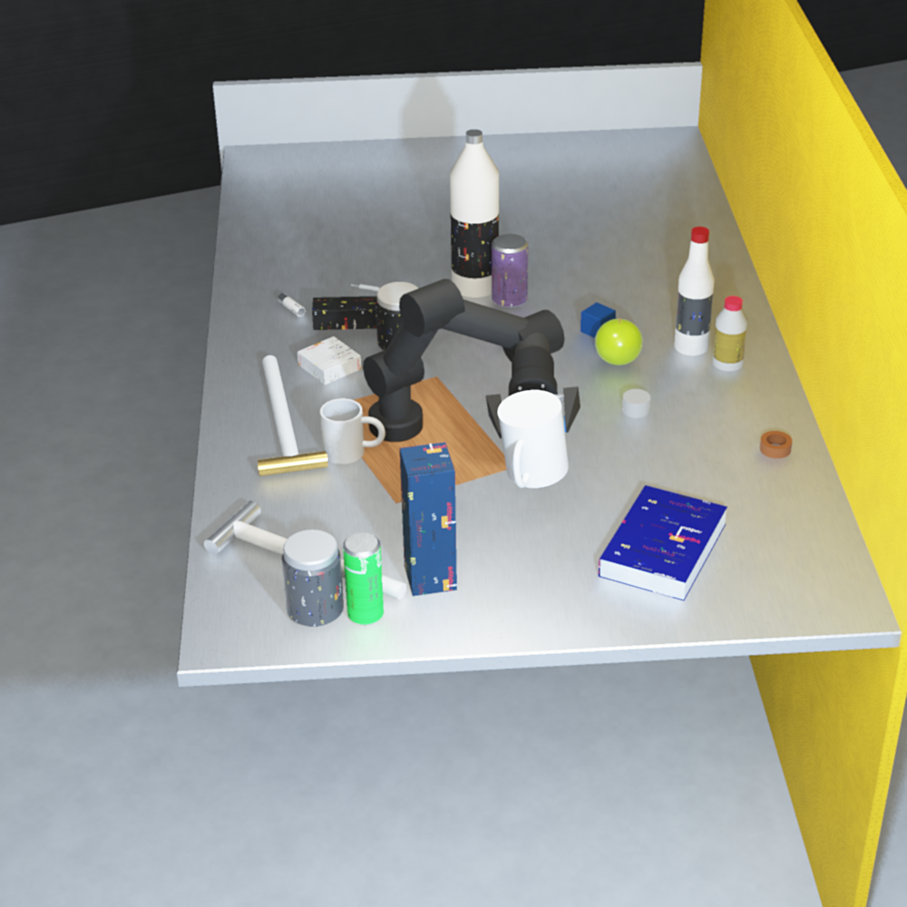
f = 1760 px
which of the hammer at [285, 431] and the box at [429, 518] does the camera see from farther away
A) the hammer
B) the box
A
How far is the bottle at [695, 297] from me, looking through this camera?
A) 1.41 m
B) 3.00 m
B
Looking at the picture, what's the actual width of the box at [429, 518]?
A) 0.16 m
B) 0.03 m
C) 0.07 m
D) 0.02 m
C
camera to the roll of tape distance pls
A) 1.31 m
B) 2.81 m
B
